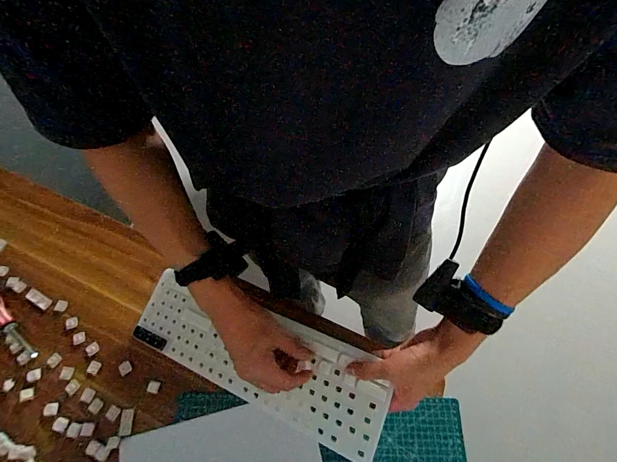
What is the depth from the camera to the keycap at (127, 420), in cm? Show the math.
Edge pixels: (128, 408), (124, 436)
Real size parallel to the image plane ≈ 4.5 cm
Size in pixels = √((128 − 124)² + (436 − 408)²) = 28 px
Focal length ≈ 340 px
Depth = focal length × real size / size in pixels = 340 × 4.5 / 28 = 54.6 cm
